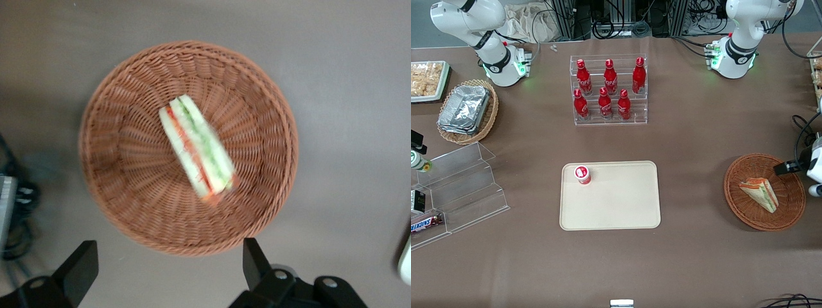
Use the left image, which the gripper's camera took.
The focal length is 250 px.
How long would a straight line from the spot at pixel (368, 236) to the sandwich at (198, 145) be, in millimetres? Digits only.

343

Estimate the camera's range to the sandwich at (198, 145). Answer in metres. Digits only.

0.28

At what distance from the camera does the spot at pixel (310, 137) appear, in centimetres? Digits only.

38

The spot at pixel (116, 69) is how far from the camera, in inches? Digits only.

12

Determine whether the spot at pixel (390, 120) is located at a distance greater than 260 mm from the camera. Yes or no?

yes

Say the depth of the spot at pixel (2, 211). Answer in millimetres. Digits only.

331

